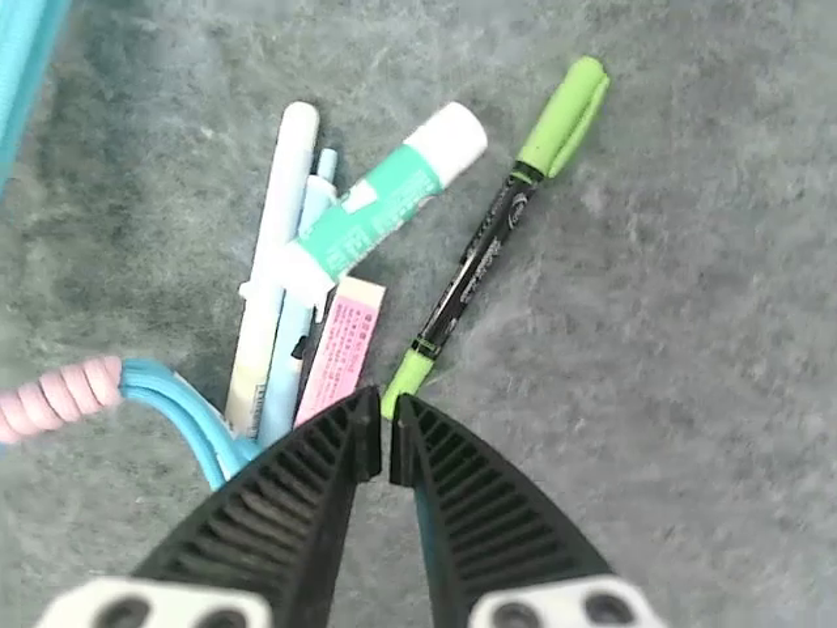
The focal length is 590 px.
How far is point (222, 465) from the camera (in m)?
0.194
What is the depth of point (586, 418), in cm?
22.1
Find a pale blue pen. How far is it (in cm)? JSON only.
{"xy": [294, 323], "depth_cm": 20.7}
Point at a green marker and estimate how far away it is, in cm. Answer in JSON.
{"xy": [556, 136], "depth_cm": 20.4}
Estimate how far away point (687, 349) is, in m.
0.220
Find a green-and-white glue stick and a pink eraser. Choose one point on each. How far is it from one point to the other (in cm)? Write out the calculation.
Green-and-white glue stick: at (449, 143), depth ≈ 19.6 cm
Pink eraser: at (356, 306), depth ≈ 20.2 cm
Gap in the image plane ≈ 6.3 cm
Depth gap = 20.2 - 19.6 = 0.6 cm
Total distance = sqrt(gap in the image plane^2 + depth gap^2) = sqrt(6.3^2 + 0.6^2) = 6.3 cm
